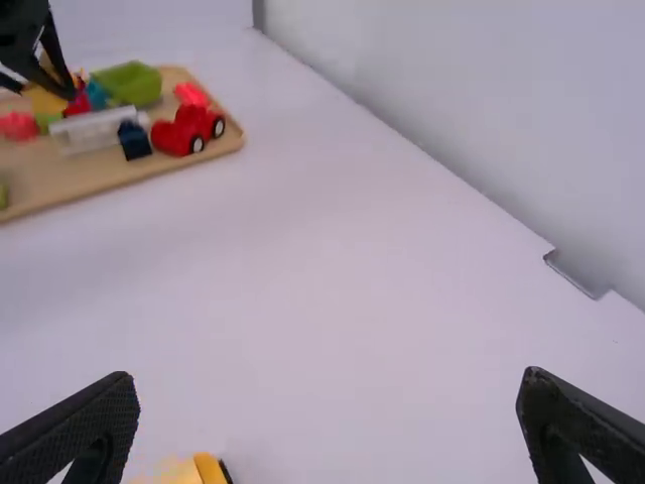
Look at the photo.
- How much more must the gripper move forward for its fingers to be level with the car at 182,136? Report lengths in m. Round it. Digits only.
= 0.41
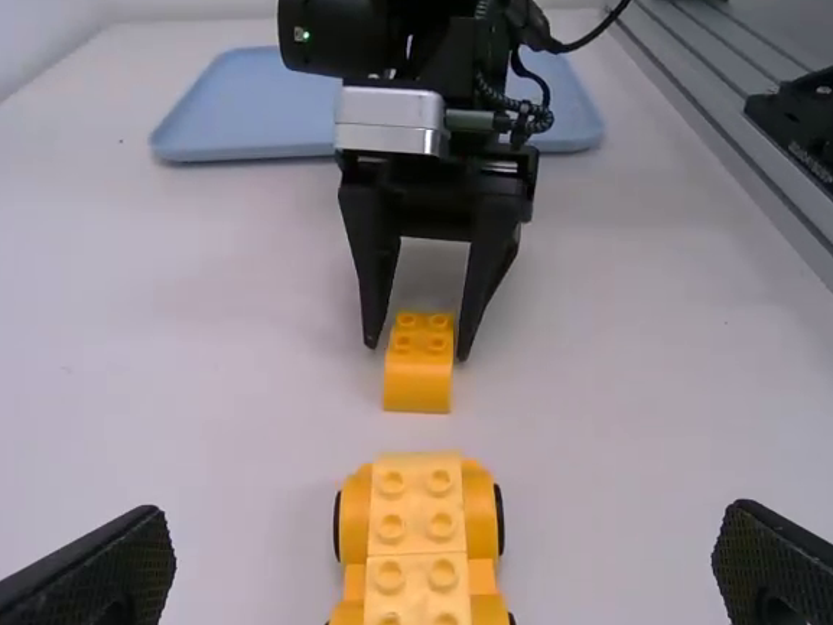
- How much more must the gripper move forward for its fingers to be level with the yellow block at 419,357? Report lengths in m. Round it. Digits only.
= 0.16
